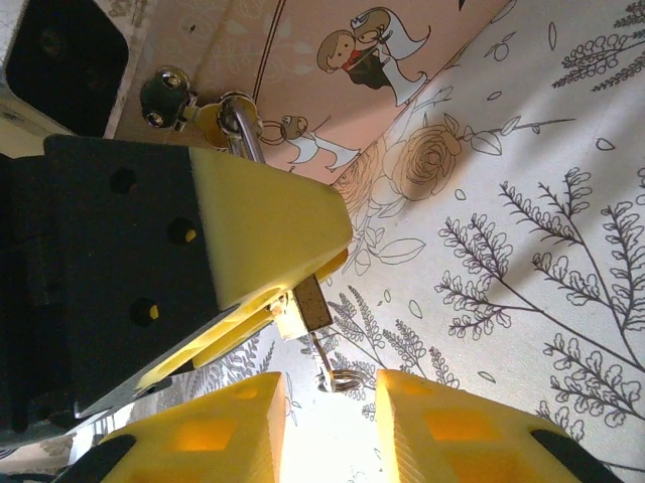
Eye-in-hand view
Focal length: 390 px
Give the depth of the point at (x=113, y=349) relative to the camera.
Somewhere near 7.6 cm.
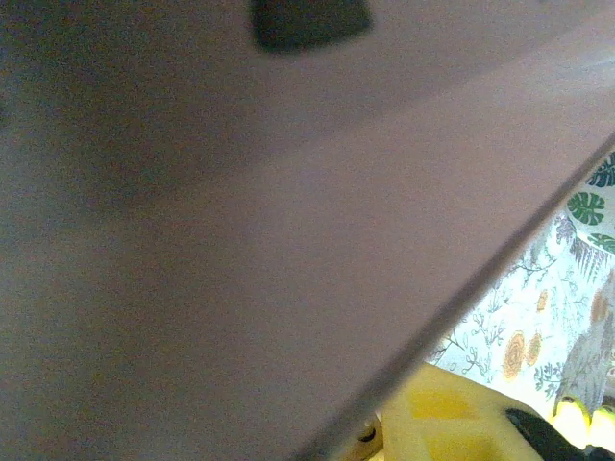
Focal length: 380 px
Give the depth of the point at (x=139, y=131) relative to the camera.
Somewhere near 6.5 cm.
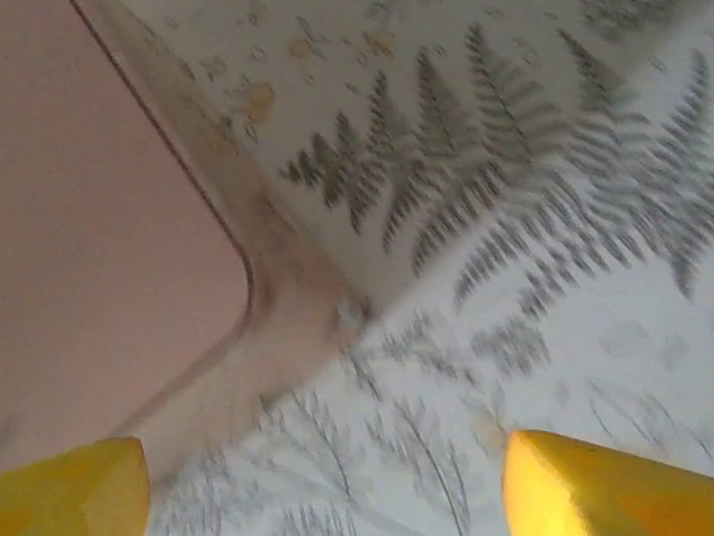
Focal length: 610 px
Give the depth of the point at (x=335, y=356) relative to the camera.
Somewhere near 21.5 cm.
